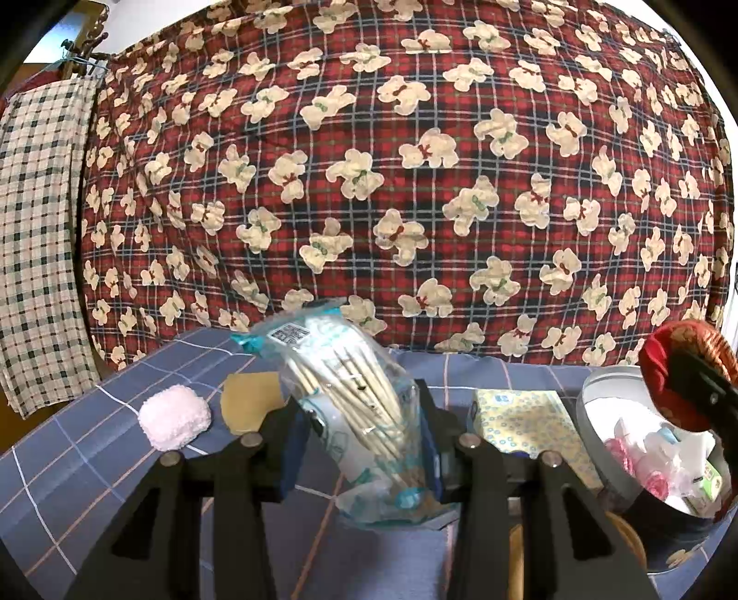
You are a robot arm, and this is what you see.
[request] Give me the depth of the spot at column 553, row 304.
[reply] Depth: 358 mm.
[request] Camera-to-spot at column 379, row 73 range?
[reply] 293 mm, roughly.
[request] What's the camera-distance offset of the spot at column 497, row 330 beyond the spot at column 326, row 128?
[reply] 70 mm.
